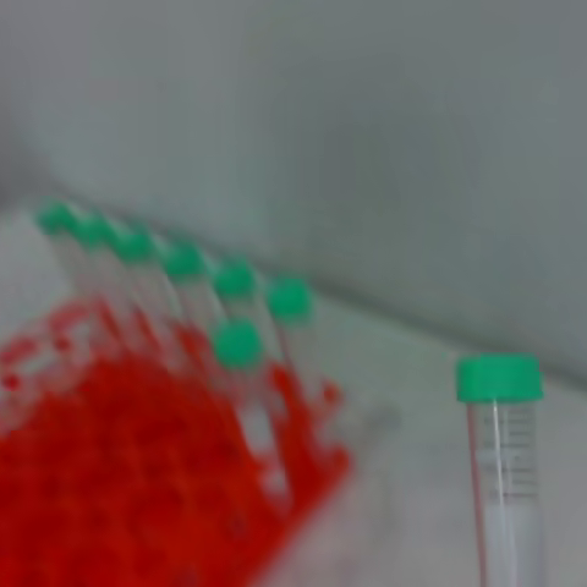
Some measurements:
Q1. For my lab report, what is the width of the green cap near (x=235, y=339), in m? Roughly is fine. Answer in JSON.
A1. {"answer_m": 0.02}

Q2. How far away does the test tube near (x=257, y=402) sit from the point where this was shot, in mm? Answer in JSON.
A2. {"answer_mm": 350}

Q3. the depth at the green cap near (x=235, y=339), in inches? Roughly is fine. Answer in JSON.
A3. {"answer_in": 13}

